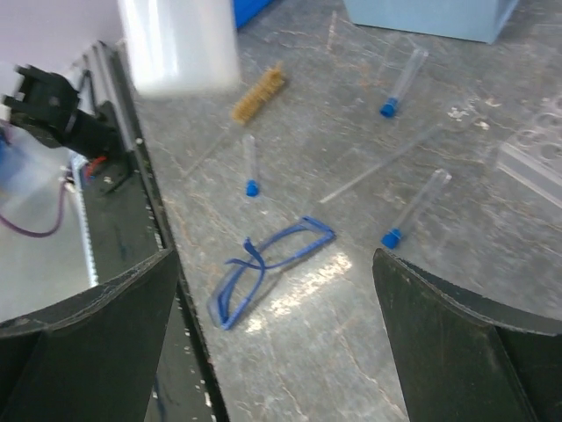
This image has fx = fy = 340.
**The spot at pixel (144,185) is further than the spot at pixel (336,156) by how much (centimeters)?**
Around 13.1 centimeters.

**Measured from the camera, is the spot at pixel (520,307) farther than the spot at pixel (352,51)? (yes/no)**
No.

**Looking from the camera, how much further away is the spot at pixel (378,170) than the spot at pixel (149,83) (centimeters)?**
Around 17.2 centimeters.

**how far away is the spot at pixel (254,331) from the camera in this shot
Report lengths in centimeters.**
Around 34.8 centimeters.

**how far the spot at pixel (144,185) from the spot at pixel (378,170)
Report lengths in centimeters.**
Around 33.9 centimeters.

